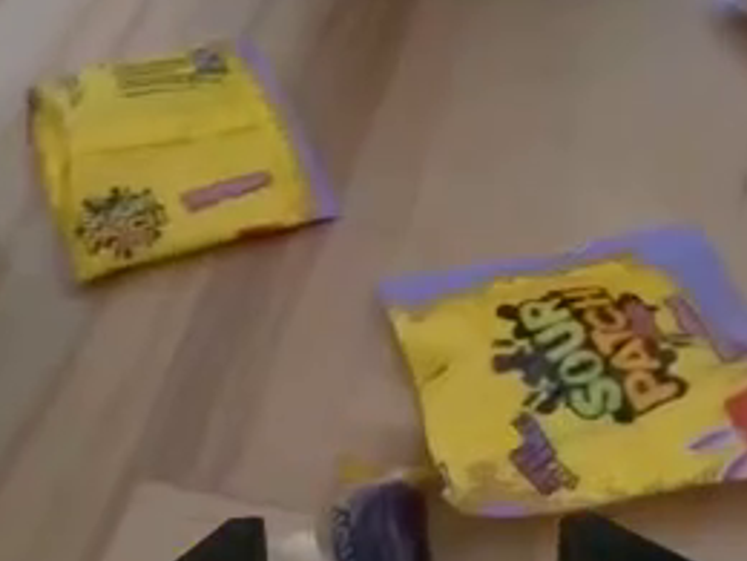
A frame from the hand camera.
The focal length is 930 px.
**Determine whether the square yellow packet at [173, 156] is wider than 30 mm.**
Yes.

